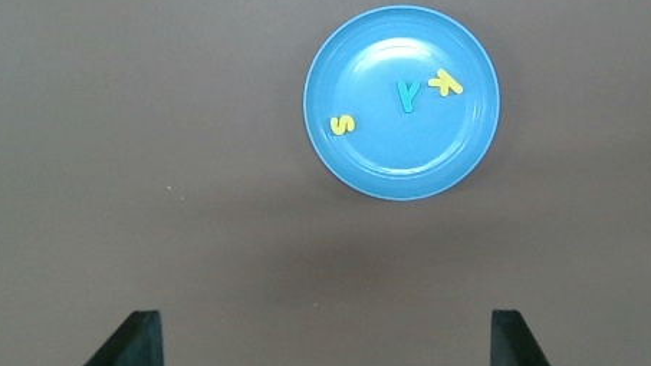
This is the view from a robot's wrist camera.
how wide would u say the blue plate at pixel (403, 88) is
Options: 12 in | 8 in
8 in
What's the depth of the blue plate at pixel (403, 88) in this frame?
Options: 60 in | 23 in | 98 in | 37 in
23 in
